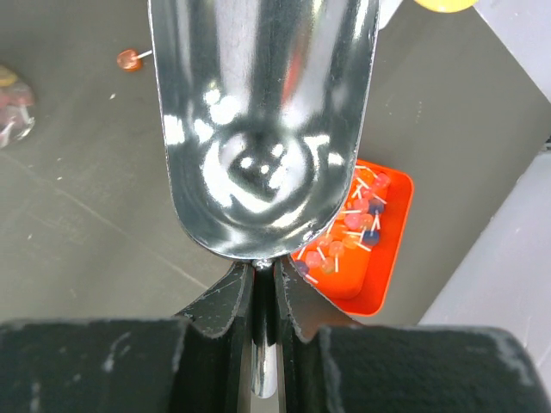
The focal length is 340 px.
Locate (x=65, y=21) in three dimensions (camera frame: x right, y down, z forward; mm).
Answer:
(-220, -197, 350)

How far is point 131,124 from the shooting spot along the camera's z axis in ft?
1.242

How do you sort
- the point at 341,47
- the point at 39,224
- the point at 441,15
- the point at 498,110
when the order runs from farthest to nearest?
the point at 498,110
the point at 441,15
the point at 39,224
the point at 341,47

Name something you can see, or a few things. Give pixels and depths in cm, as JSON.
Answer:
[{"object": "metal scoop", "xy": [262, 129], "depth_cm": 11.4}]

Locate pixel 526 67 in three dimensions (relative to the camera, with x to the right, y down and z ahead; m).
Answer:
(0.372, -0.210, 0.494)

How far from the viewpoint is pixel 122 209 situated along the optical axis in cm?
38.8

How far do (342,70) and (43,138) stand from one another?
370 mm

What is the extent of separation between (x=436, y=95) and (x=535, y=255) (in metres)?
0.265

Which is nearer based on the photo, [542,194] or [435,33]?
[435,33]

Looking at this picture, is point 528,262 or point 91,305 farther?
point 528,262

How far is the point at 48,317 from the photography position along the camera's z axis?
15.34 inches

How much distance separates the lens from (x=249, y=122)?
0.113m

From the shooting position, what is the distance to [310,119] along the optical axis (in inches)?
4.55

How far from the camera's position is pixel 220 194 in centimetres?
11.5

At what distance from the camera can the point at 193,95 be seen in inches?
4.26

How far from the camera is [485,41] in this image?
18.77 inches

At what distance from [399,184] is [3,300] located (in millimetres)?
486

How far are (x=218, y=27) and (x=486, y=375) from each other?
0.105 m
